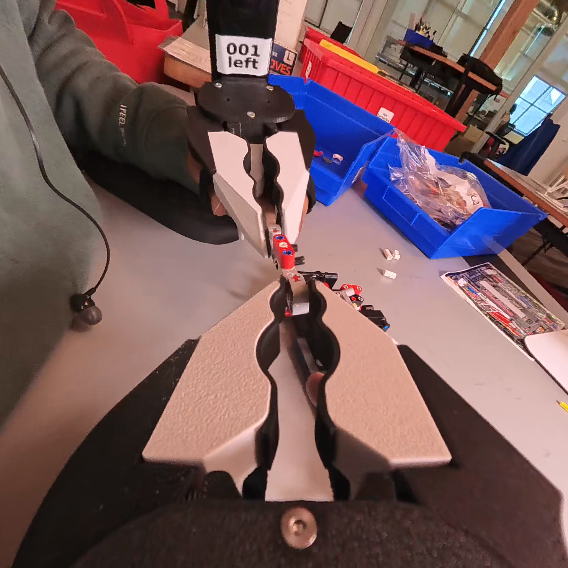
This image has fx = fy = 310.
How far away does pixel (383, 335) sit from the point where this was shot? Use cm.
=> 9.5 cm
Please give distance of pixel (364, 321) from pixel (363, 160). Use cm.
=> 44.4 cm
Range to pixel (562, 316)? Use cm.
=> 51.0 cm
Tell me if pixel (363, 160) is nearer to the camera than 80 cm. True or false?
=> True
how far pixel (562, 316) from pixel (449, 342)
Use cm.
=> 34.2 cm
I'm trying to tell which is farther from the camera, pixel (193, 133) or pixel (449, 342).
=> Pixel (449, 342)
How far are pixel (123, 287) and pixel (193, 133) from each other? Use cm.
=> 12.4 cm
